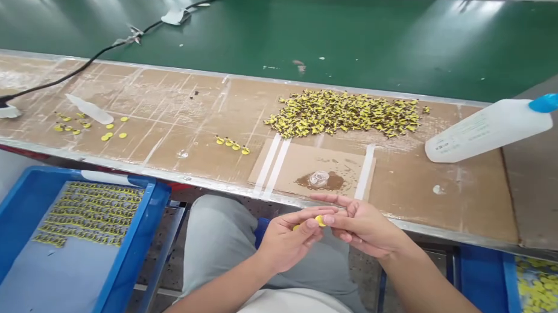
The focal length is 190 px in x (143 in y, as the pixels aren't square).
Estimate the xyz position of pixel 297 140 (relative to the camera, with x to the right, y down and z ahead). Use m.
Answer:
(0.042, -0.046, 0.453)

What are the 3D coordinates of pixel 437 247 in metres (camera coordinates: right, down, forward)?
(0.480, 0.368, 0.572)

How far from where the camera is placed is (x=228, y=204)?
0.420m

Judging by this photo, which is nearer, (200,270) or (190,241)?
(200,270)

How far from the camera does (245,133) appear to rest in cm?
46.2

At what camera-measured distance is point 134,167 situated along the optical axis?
0.410 meters

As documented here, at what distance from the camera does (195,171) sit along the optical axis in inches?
16.04

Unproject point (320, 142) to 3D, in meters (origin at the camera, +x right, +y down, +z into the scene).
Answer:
(0.093, -0.038, 0.454)

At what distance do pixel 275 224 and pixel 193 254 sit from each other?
25.3cm

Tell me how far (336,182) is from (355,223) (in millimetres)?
163

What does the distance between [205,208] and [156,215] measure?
277 mm

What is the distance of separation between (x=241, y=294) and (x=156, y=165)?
376 mm

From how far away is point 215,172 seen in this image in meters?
0.404

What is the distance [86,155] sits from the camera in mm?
424

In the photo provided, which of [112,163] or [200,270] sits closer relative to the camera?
[200,270]

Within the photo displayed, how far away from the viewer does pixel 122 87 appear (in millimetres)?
543

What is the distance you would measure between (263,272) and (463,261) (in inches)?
24.44

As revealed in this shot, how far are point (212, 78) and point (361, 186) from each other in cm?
53.8

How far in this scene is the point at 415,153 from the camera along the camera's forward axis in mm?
441

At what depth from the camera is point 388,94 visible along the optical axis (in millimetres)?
538
